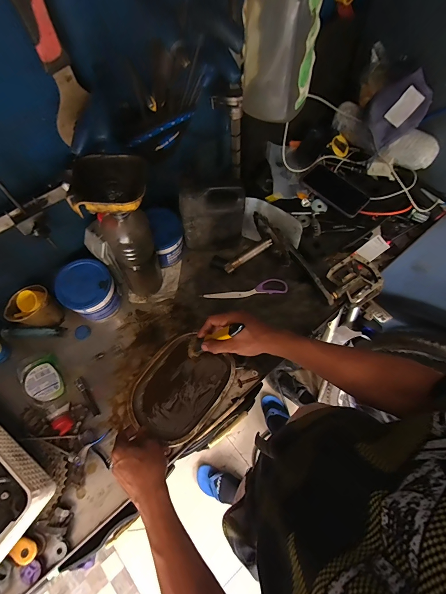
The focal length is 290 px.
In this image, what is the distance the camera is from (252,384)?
58.8cm

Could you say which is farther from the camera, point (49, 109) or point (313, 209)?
point (313, 209)

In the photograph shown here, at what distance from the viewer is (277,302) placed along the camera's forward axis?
65.5 cm

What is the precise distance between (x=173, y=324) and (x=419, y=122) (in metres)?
0.721

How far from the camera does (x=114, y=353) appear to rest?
1.999 feet

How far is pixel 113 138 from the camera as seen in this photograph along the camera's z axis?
44.7cm

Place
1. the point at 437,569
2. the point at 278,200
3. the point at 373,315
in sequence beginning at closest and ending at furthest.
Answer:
1. the point at 437,569
2. the point at 278,200
3. the point at 373,315

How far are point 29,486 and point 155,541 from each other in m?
0.200

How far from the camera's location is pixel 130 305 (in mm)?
651

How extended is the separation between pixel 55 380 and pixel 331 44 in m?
0.897

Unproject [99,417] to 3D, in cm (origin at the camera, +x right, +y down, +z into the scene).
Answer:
(-23.6, 23.1, 56.0)

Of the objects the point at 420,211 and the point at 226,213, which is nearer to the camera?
the point at 226,213

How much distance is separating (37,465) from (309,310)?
0.582 meters

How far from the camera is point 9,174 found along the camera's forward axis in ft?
1.316

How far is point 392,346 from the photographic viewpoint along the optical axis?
99.8 centimetres

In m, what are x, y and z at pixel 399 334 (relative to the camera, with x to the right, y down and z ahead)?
(0.598, 0.127, 0.989)

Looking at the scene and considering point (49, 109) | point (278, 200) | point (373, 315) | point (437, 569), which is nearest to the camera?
point (437, 569)

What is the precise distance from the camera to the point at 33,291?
1.809 ft

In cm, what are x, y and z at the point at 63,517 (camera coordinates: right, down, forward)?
(-26.7, 36.7, 48.8)

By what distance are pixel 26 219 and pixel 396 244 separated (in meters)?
0.763

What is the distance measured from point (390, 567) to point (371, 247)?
60.1 cm

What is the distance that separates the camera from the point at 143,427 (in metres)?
0.519

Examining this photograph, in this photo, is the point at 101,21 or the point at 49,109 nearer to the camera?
the point at 101,21
